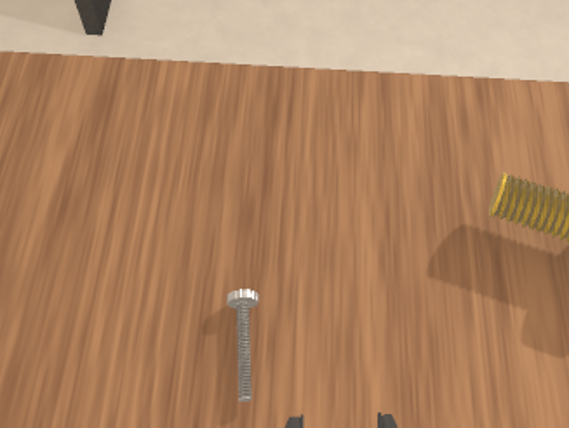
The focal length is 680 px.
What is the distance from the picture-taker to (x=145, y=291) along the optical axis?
0.220m

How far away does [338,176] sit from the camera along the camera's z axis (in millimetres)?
241

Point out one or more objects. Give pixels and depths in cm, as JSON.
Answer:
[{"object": "bolt", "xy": [242, 338], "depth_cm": 20.6}]

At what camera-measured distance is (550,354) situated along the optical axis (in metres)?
0.209

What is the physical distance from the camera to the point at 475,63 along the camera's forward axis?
1470mm

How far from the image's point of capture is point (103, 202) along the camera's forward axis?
236mm

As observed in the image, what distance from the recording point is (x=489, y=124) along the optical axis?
252mm

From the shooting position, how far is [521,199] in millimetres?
214

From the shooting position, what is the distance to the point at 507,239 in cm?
22.9
